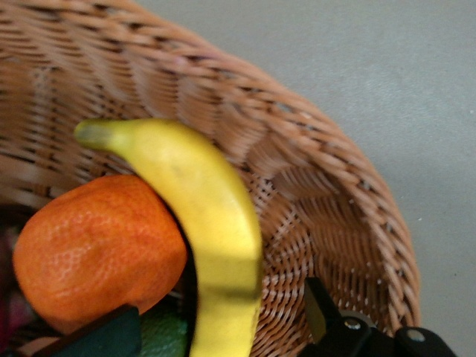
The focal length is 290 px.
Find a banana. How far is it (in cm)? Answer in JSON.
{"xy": [201, 216], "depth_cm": 13.6}
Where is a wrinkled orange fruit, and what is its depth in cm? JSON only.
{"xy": [97, 249], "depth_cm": 12.0}
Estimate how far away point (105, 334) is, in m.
0.12
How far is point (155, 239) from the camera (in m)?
0.13
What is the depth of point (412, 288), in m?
0.13
